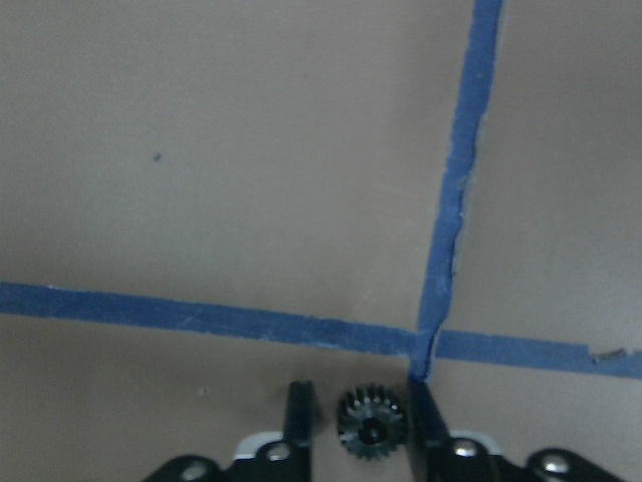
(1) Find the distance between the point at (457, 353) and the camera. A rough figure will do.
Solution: 156mm
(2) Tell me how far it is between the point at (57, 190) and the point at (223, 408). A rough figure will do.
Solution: 87mm
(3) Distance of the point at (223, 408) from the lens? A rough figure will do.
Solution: 155mm
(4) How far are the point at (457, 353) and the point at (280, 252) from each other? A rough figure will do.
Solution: 69mm
